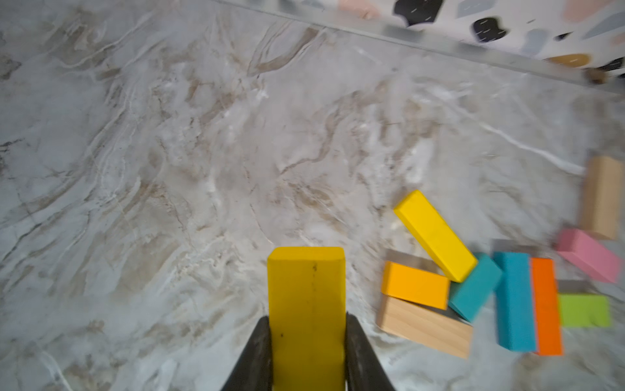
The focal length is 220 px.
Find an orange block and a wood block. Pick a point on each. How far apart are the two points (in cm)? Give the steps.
Orange block: at (411, 284), depth ~ 21.3 cm
Wood block: at (404, 319), depth ~ 20.7 cm
Difference in the image plane ~ 3.1 cm
Depth difference = 21.3 - 20.7 = 0.6 cm
Straight-line distance = sqrt(difference in the image plane**2 + depth difference**2) = sqrt(3.1**2 + 0.6**2) = 3.2 cm
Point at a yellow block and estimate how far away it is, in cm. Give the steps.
Position in the image: (304, 270)
Edges: (269, 319), (345, 318)
Apparent size = sqrt((345 - 269)**2 + (319 - 318)**2) = 76 px
Physical size ~ 2.7 cm
Depth = focal length * physical size / apparent size = 220 * 2.7 / 76 = 7.8 cm
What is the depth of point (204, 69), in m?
0.234
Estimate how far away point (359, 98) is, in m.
0.254
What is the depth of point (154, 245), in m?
0.202
